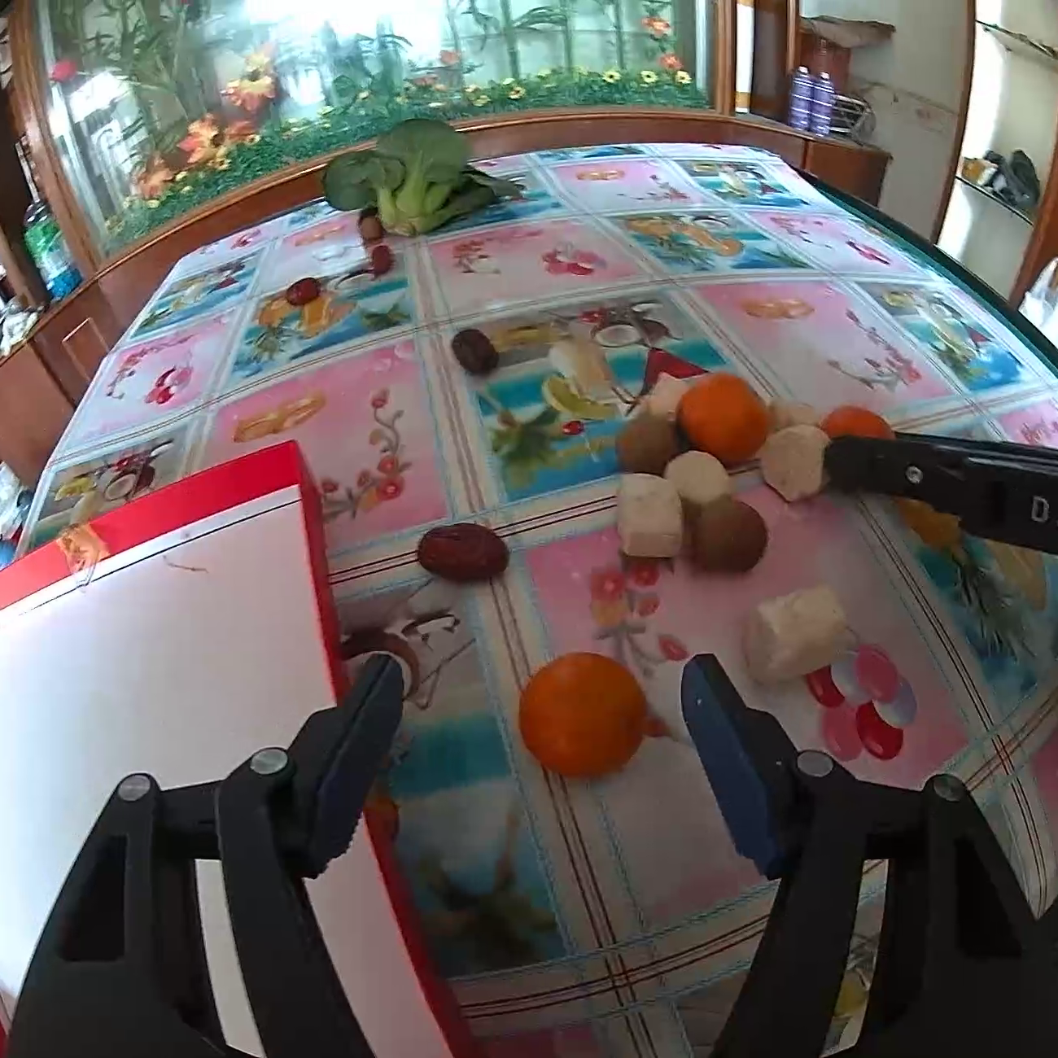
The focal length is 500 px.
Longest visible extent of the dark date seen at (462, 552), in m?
0.030 metres
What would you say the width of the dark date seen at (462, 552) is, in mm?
20 millimetres
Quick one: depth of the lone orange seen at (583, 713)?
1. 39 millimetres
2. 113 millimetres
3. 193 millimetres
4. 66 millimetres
2
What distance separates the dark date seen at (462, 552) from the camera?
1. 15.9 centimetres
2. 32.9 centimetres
1
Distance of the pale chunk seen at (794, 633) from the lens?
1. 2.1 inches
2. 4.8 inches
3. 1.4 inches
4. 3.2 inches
2
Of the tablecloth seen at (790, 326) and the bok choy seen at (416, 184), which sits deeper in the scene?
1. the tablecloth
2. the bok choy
2
